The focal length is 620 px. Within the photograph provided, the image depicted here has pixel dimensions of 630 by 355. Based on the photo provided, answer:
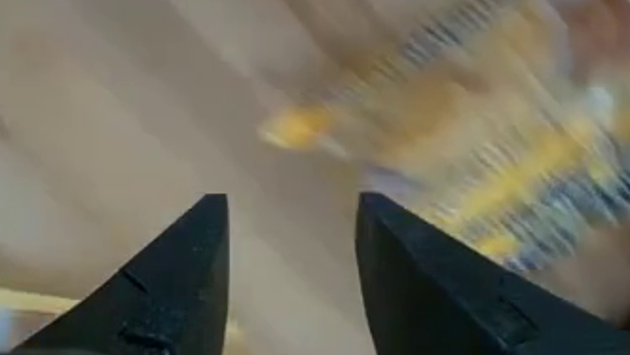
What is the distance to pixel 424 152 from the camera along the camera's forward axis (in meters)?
0.233

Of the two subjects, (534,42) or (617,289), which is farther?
(617,289)

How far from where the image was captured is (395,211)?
100 millimetres

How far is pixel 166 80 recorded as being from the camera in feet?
0.806

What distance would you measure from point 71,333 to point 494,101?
194 millimetres

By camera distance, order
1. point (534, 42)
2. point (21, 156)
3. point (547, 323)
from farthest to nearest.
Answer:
point (21, 156)
point (534, 42)
point (547, 323)

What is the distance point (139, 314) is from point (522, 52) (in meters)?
0.194

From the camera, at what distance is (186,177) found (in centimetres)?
26.4

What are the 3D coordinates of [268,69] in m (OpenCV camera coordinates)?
(-0.019, -0.044, 0.249)

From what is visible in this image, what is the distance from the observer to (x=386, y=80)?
238 mm

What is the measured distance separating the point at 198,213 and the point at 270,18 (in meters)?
0.160

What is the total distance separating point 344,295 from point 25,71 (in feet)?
0.569

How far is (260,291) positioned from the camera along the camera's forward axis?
0.292 metres

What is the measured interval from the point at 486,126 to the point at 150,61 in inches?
5.16

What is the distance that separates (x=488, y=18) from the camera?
0.755 feet

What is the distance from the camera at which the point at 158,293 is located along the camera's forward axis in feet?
0.230

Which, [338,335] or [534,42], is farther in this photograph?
[338,335]

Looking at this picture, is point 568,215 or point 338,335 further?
point 338,335

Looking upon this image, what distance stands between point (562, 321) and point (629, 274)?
0.273 m

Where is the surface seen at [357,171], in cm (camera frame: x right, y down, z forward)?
(1.5, -0.3, 23.8)

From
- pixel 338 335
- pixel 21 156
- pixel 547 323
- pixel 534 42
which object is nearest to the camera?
pixel 547 323

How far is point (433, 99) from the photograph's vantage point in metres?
0.230

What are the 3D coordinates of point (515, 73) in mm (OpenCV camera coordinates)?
(71, -38, 227)
